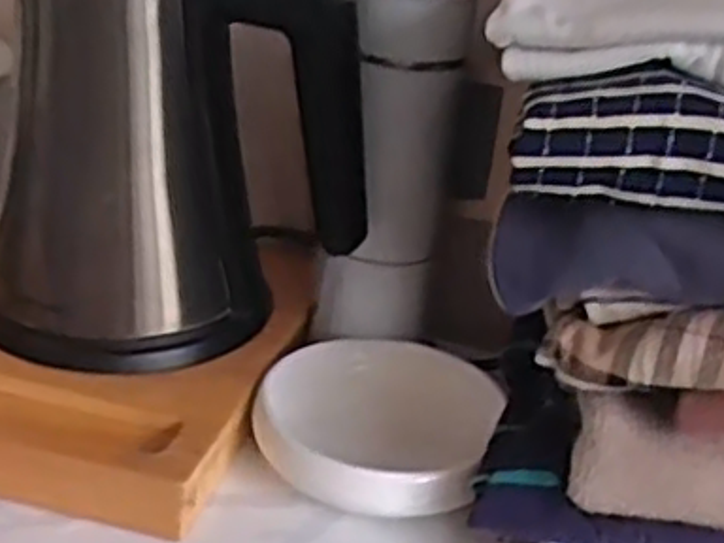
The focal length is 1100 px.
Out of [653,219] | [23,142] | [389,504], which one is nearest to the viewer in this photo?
[653,219]

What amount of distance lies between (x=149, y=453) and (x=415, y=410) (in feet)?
0.462

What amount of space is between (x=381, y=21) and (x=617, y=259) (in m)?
0.176

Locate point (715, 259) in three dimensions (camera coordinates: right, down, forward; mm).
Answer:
(122, -4, 377)

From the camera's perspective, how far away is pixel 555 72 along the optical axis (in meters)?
0.396

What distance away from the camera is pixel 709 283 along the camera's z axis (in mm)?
380

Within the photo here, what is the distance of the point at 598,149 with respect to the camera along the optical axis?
370mm

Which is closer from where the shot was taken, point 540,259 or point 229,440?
point 540,259

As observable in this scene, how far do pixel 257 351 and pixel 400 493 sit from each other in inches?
4.59

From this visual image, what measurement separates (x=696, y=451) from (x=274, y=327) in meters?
0.237

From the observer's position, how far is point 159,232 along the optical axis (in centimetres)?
53.4

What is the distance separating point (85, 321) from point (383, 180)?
162mm

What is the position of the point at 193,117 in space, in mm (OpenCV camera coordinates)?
(-77, -71, 507)

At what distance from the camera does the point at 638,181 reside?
0.374m

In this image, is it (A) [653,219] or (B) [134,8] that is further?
(B) [134,8]

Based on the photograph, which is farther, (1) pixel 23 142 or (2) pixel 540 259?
(1) pixel 23 142

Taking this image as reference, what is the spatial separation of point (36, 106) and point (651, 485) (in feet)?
1.051

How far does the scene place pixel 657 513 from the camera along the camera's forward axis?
1.355 feet

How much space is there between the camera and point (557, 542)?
16.63 inches

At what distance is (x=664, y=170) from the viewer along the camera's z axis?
0.369 meters

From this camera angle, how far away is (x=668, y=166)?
0.368 m

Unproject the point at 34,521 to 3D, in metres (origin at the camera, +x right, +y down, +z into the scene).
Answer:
(-0.135, 0.103, 0.456)

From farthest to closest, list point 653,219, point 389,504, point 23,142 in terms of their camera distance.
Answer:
point 23,142 → point 389,504 → point 653,219
